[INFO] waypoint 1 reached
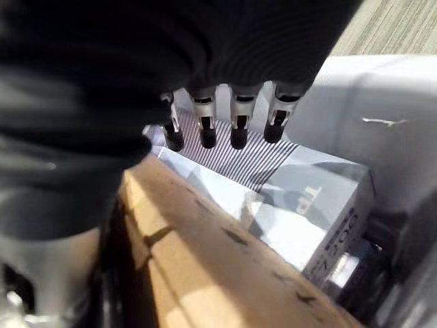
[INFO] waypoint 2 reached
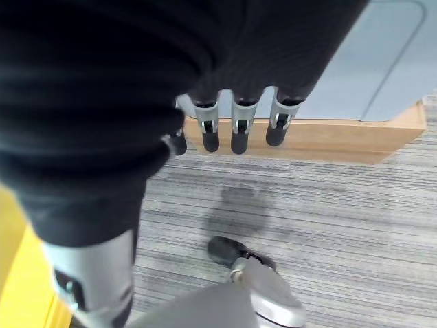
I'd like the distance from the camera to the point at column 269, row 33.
66 millimeters
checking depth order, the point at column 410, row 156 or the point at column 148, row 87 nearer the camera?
the point at column 148, row 87
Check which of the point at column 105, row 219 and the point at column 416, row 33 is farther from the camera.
the point at column 416, row 33
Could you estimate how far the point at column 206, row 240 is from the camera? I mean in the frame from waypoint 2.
579 millimeters
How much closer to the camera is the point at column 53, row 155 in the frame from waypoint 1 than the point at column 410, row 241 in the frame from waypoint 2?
488 millimeters
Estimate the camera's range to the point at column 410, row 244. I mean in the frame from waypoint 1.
202 millimeters
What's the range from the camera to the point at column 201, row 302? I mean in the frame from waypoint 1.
71 millimeters
